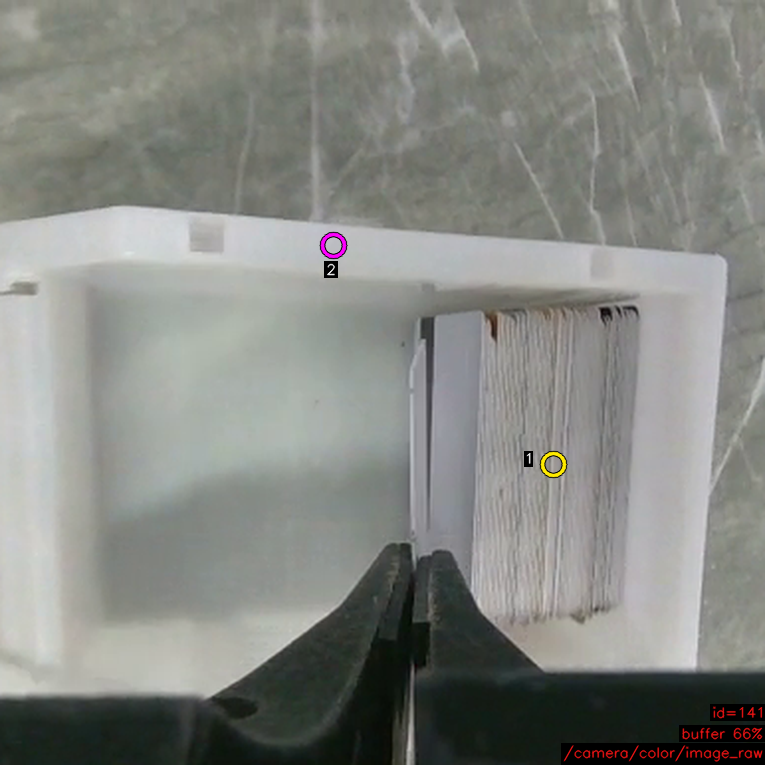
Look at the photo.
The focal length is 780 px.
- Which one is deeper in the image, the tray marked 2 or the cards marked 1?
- The cards
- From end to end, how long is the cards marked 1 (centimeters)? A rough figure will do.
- About 8 cm
